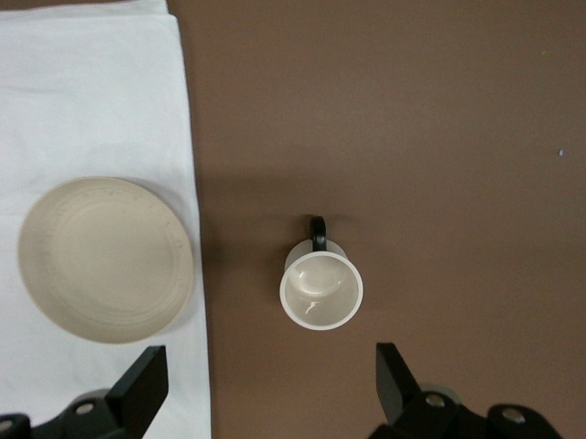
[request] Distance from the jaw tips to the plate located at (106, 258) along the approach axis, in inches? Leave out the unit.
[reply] 11.5
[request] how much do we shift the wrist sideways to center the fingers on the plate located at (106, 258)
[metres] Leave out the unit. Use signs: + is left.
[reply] 0.229
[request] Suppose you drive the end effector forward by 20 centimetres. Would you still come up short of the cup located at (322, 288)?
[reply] yes
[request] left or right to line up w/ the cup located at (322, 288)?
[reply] right
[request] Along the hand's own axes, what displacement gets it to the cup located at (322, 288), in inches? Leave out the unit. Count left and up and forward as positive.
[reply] [-2.0, -2.6, 11.8]
